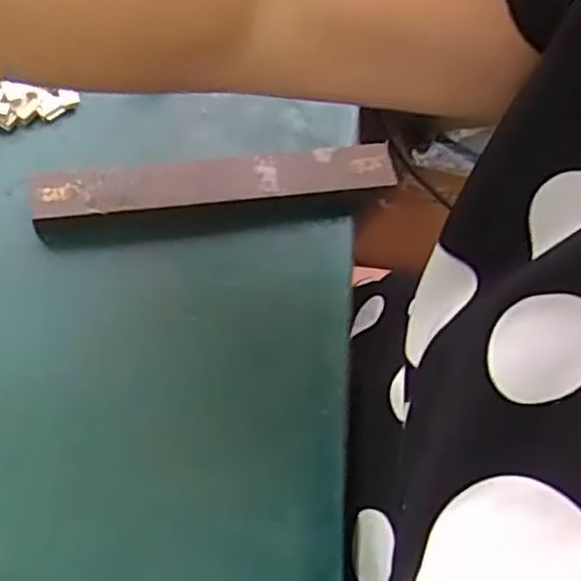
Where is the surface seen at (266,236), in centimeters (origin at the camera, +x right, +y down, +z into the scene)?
(-1.7, -3.0, 38.5)

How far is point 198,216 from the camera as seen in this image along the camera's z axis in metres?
0.373

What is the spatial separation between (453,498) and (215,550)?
114 mm

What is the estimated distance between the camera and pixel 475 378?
259 millimetres

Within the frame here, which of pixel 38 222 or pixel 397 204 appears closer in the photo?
pixel 38 222

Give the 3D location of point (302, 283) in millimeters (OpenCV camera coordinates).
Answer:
(3, -3, 380)

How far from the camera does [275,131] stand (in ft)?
1.325

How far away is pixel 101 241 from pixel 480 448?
0.712ft

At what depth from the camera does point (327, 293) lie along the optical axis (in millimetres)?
381

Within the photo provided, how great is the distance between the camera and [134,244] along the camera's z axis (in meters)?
0.365

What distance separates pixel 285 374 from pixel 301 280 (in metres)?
0.057

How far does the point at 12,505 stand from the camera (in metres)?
0.291

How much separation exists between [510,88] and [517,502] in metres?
0.150

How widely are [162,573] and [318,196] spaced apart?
0.220 meters

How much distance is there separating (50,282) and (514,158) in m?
0.230

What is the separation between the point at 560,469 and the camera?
24.8cm

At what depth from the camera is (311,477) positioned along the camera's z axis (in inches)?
13.17

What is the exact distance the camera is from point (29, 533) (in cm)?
28.8

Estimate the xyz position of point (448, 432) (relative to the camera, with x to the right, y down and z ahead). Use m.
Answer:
(0.056, 0.054, 0.266)
